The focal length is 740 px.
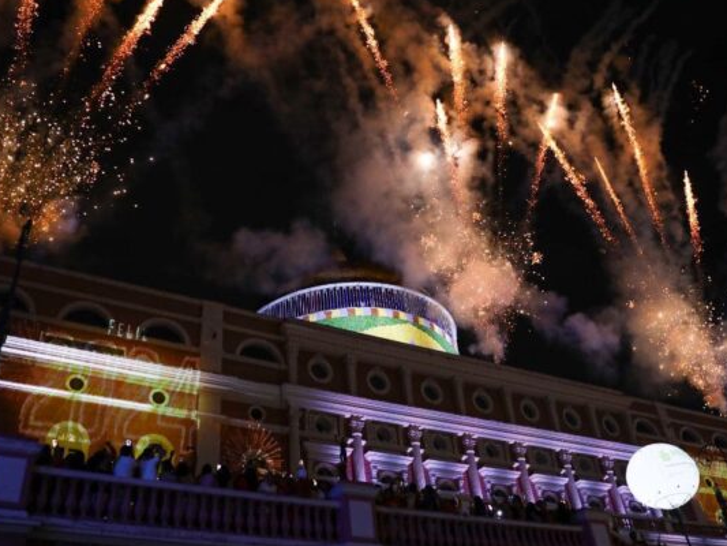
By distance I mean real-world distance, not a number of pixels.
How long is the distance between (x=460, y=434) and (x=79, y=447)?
15.4 m

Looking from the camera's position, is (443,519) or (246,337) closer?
(443,519)

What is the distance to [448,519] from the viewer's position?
48.5 feet

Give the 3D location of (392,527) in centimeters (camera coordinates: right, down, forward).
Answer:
(54, 479, 1394)

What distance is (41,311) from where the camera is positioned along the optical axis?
77.2 feet

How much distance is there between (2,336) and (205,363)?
36.5ft

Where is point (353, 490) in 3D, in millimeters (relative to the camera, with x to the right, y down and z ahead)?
(-178, 4006, 13605)

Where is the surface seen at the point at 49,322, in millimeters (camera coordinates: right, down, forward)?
(-10025, 1601, 23443)

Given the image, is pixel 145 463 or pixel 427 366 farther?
pixel 427 366

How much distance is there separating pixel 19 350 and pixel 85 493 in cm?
1247

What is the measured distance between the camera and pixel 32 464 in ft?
36.1

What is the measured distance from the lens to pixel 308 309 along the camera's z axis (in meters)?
34.4

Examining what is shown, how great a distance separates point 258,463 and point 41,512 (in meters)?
14.3

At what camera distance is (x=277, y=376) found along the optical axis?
27407 mm

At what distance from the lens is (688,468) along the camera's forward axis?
16525 mm

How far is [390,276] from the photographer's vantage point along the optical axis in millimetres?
36495

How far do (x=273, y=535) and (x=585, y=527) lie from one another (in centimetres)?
762

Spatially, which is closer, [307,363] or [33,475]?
[33,475]

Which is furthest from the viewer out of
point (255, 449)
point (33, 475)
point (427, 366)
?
point (427, 366)

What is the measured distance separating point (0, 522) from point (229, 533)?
3.52 metres

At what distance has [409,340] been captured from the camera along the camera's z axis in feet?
115

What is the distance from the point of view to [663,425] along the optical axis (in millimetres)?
39030

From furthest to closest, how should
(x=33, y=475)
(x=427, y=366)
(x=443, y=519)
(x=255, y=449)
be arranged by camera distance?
(x=427, y=366) → (x=255, y=449) → (x=443, y=519) → (x=33, y=475)
